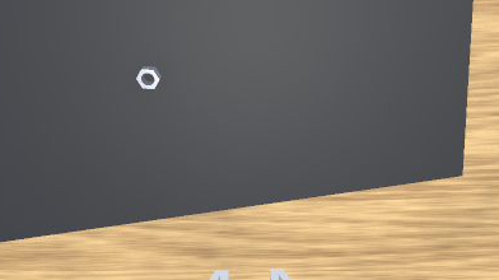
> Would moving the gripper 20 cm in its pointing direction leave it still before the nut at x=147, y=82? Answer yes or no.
no
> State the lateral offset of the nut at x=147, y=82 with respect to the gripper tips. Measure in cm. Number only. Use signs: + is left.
+4.8
